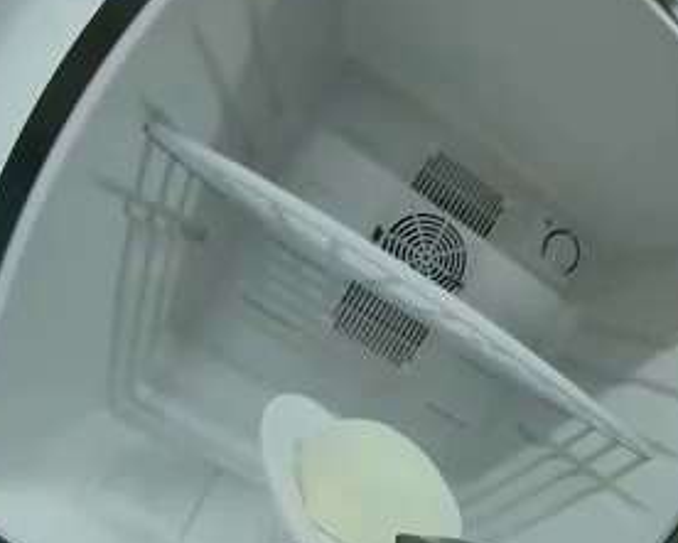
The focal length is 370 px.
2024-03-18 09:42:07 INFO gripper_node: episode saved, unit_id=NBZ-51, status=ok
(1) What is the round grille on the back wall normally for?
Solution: A grille like that normally covers a fan and lets air circulate through the compartment.
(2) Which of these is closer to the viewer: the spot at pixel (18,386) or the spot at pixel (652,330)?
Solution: The spot at pixel (18,386)
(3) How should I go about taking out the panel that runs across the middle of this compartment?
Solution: Hold it at both ends and ease it evenly off the side supports so it doesn't tip or jam.
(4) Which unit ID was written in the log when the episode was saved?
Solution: The log gives the unit ID as NBZ-51.
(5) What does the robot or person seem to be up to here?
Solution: It looks like something is being put into or taken out of a nearly empty, fridge-like compartment, though a single photo can't show which.
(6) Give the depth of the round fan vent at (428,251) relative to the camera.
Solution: Approx. 32.8 centimetres
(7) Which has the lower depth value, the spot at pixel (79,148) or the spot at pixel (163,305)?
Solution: The spot at pixel (79,148)
